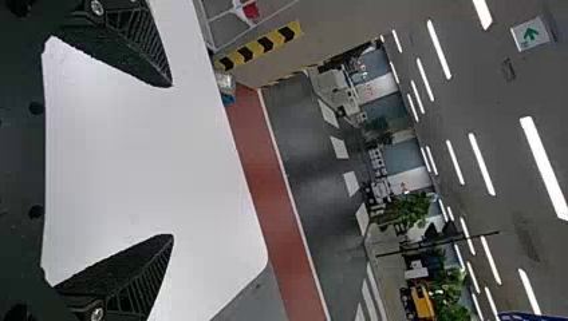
Query: Depth reading at point (342, 194)? Give it in feet.
Result: Approximately 19.5 ft.
Query: In terms of depth, which comes first from the camera: point (548, 43) or point (519, 191)?
Result: Point (548, 43).
Query: Point (229, 78) is how far from the camera? Give it in feet.
Result: Approximately 7.7 ft.
Query: How far does point (532, 198) lie from the point of view of this shot? Give it in feet.
Result: Approximately 13.0 ft.
Query: How far away does point (457, 22) sit from the point where this was shot? Give it in feet.
Result: Approximately 14.7 ft.
Query: In this photo, does point (93, 162) lie less than 2 ft from the point the shot was taken from? Write 1 for yes and 0 for no.
Result: 1
Query: I want to know how far point (548, 43) is from point (519, 191). Give it in feet.
Result: Approximately 8.5 ft.
